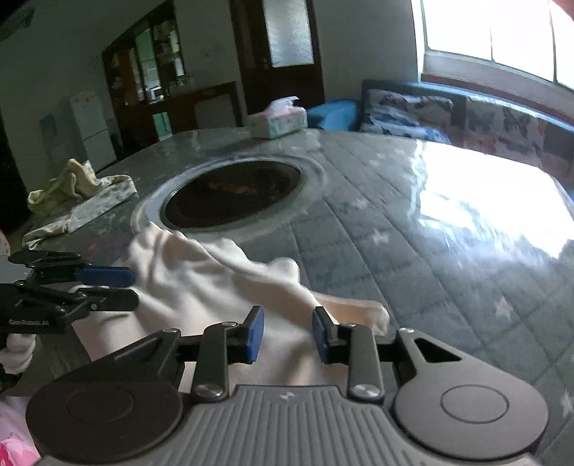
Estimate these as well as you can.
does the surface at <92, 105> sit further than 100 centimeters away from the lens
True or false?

true

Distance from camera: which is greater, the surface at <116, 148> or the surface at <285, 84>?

the surface at <116, 148>

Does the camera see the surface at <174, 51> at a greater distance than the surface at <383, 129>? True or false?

true

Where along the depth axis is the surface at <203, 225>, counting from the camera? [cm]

34 centimeters

